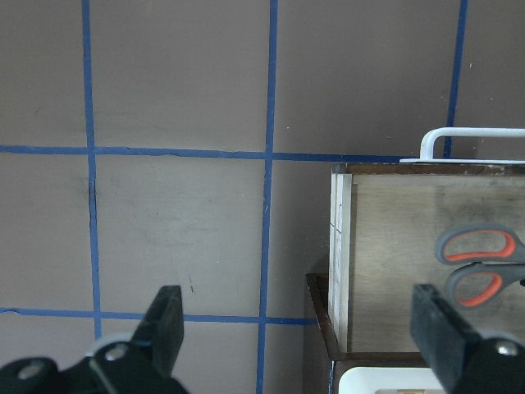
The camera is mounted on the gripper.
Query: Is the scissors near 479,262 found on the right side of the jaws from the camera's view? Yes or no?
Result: yes
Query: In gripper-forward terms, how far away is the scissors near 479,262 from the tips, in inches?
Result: 9.6 in
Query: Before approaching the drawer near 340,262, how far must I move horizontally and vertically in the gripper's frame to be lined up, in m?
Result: right 0.055 m; down 0.072 m
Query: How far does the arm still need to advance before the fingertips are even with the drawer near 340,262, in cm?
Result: 21.3 cm
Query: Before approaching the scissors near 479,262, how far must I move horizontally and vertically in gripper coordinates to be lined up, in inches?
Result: right 8.2 in; down 3.2 in
